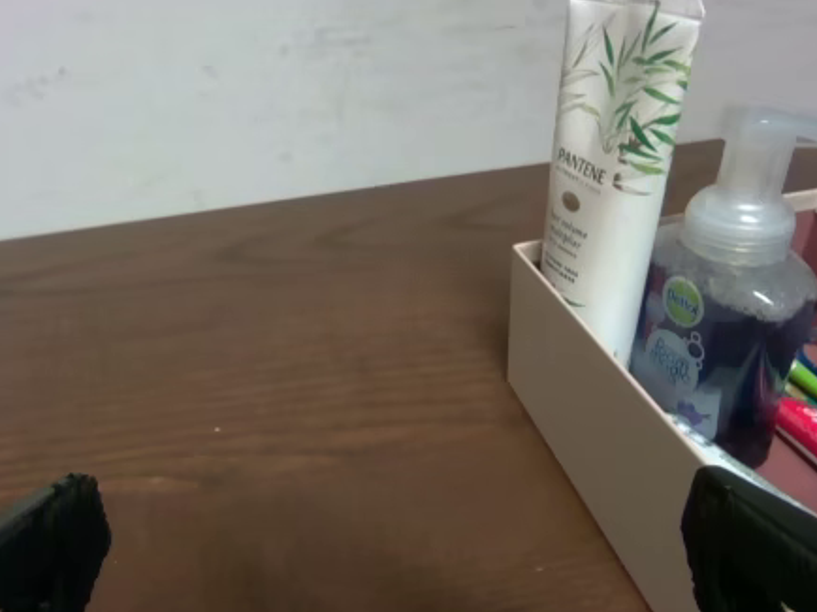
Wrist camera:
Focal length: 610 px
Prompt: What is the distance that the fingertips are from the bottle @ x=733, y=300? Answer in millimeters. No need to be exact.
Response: 219

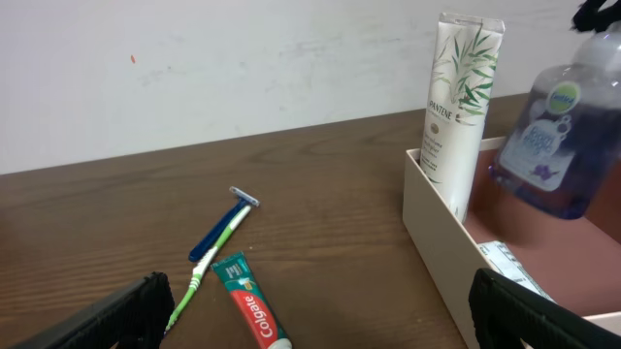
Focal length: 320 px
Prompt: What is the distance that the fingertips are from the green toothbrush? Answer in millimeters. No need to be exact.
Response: 260

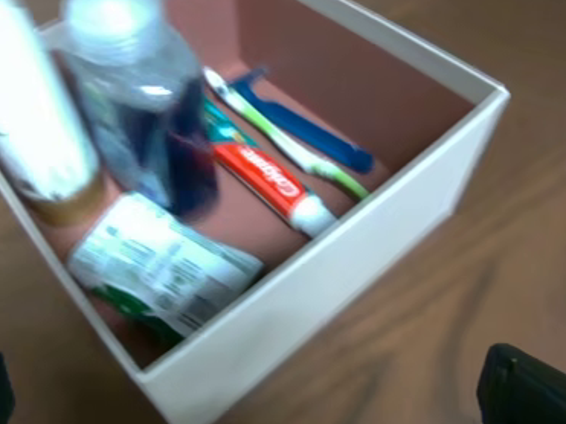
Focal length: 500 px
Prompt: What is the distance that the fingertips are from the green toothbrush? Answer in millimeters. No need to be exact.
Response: 214

